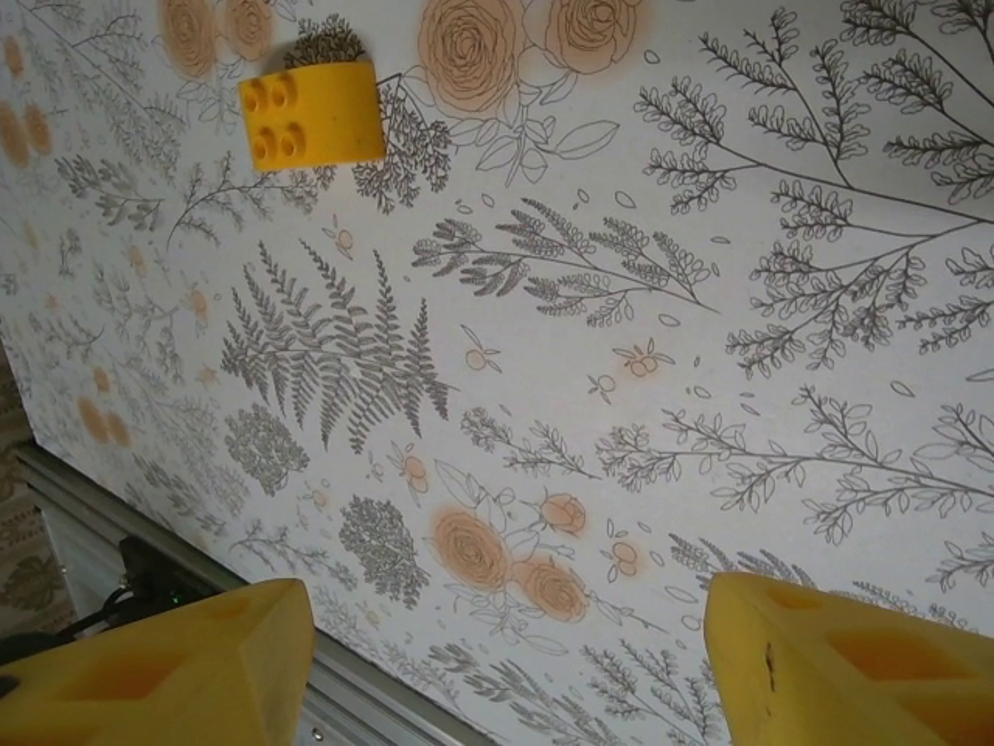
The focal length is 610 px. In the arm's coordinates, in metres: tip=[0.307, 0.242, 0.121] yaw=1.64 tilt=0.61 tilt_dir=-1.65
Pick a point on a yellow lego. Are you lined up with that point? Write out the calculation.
Yellow lego: at (312, 115)
Where the gripper would land if it went straight down: (715, 385)
Error right in the picture ≈ -0.135 m
Error up in the picture ≈ 0.079 m
Picture right, in the arm's axes = (cos(yaw), sin(yaw)) = (cos(1.64), sin(1.64)) = (-0.069, 0.998)
Picture up, in the arm's axes = (-sin(yaw), cos(yaw)) = (-0.998, -0.069)
Move = error right × picture right + error up × picture up = -0.135 × (-0.069, 0.998) + 0.079 × (-0.998, -0.069) = (-0.070, -0.140) m
New position = tip + move = (0.307, 0.242) + (-0.070, -0.140) = (0.237, 0.102) m
Distance to move = √((-0.070)² + (-0.140)²) = 0.157 m
Lined up (within 0.02 m)? 0.157 ≥ 0.02, so no
